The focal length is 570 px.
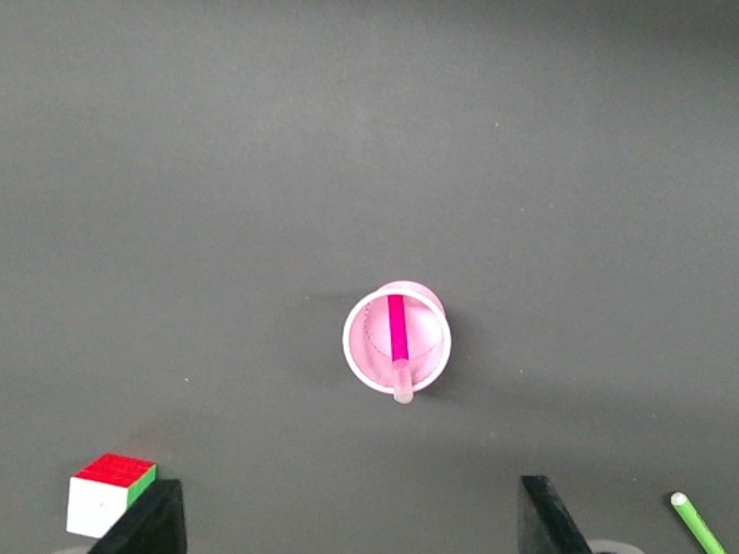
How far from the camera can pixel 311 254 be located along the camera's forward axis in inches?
22.50

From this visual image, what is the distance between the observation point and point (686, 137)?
1.690 ft

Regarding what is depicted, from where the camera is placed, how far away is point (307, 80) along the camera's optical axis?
0.555 m

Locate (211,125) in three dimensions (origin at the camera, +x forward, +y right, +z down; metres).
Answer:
(0.572, -0.154, -0.148)

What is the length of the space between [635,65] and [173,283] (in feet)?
1.612

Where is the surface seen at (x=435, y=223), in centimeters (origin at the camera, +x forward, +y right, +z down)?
(55.3, 6.4, -5.1)

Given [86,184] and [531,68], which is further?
[86,184]

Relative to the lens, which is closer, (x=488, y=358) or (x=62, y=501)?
(x=488, y=358)

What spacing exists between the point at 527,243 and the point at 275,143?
26.3 cm

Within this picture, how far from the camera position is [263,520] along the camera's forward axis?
0.607 m

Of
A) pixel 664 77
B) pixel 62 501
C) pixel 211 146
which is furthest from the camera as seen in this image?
pixel 62 501

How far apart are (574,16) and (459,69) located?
11.2 cm

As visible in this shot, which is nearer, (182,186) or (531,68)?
(531,68)

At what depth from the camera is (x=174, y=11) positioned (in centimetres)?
56.6

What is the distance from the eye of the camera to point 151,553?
13.0 centimetres

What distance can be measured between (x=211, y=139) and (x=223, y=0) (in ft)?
0.427

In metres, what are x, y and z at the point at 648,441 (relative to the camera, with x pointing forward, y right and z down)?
(0.546, 0.275, 0.162)

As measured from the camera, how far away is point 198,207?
0.582m

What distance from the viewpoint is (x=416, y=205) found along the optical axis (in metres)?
0.554

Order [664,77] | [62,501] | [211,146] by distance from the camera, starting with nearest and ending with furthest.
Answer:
[664,77] < [211,146] < [62,501]

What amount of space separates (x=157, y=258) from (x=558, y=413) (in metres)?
0.434

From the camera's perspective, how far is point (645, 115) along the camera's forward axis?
0.518 m

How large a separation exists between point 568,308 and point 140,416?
1.503 feet
